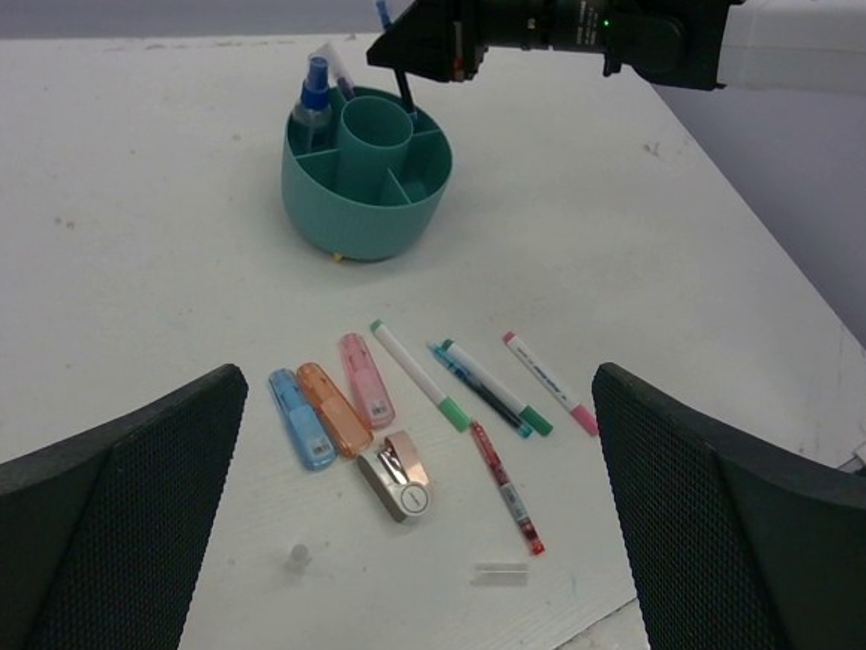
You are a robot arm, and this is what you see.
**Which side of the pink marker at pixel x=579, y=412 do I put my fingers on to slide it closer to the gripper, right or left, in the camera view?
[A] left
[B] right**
B

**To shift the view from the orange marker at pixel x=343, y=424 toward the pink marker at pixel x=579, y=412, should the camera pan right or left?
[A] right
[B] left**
A

